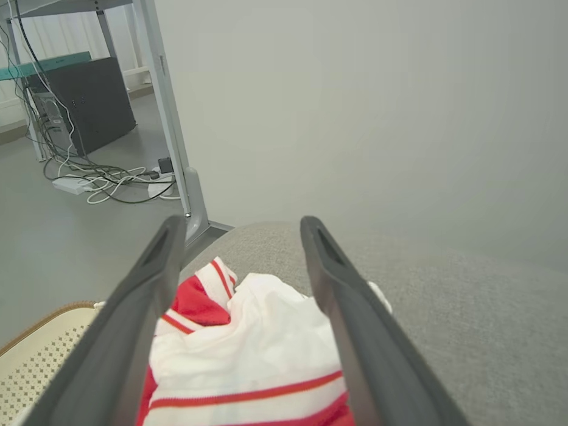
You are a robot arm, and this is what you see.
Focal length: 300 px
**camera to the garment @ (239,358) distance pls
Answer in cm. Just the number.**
15.3

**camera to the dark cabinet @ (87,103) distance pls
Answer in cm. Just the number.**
145.6

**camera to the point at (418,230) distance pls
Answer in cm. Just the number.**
57.4

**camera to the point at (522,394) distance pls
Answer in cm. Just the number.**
17.5

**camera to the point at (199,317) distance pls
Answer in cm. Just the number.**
19.7

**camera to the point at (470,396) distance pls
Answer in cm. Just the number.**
17.5

